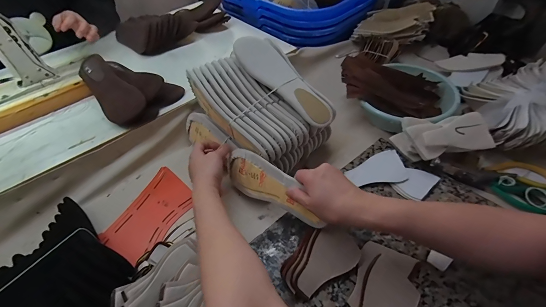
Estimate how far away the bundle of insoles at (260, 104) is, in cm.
52.1
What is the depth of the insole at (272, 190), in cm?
45.3
